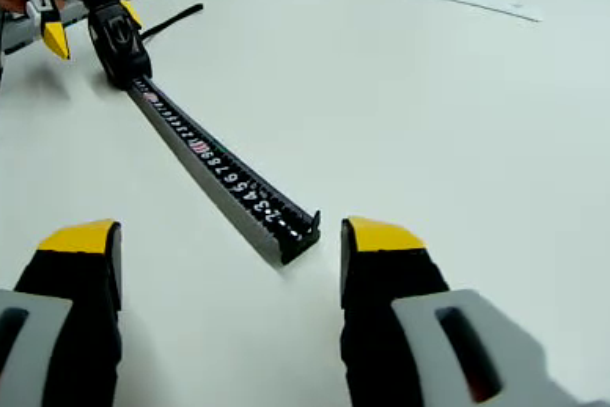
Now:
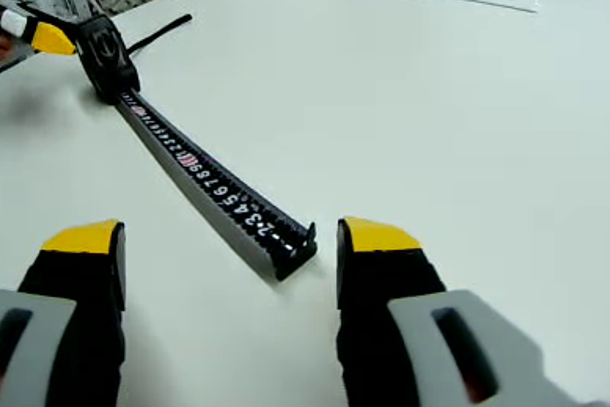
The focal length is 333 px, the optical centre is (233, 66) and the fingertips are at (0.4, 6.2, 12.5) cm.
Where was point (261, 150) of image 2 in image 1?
[270, 140]
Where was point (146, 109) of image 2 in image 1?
[159, 96]
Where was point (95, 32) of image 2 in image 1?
[110, 18]
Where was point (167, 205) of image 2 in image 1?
[178, 191]
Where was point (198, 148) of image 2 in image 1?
[210, 136]
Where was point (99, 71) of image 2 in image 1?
[113, 57]
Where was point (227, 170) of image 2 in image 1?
[237, 158]
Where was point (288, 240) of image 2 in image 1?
[294, 226]
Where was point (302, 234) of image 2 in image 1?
[307, 222]
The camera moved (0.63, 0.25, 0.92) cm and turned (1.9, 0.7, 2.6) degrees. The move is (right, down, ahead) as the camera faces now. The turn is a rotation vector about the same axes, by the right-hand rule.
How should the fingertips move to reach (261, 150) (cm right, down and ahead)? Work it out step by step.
In image 1: (270, 140)
Lens distortion: small
Without the rotation = (270, 140) rotated by (-1.9, -0.7, -2.6) degrees = (270, 150)
Parallax in x = 270 - 261 = 9 px, too small to triangulate
Estimated depth ≈ 21.6 cm
Right of the camera ≈ 1.9 cm
Down from the camera ≈ 5.6 cm
Offset = (right, down, depth) - fingertips = (1.9, 5.6, 21.6) - (0.4, 6.2, 12.5) = (1.5, -0.6, 9.1) cm
Between the fingers? no
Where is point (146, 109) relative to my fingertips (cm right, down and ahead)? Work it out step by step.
In image 1: (159, 96)
Lens distortion: small
Without the rotation = (159, 96) rotated by (-1.9, -0.7, -2.6) degrees = (156, 111)
Parallax in x = 156 - 146 = 10 px
Pixels from centre = 156 - 233 = -77 px
Depth = (focal length × move right - pixels from centre × move ahead) / parallax = (333 × 0.63 - (-77) × 0.92) / 10 = (209.79 - (-70.84)) / 10 = 280.63 / 10 = 28.1 cm
Right of the camera ≈ -7.5 cm
Down from the camera ≈ 3.8 cm
Offset = (right, down, depth) - fingertips = (-7.5, 3.8, 28.1) - (0.4, 6.2, 12.5) = (-7.9, -2.4, 15.6) cm
Between the fingers? no
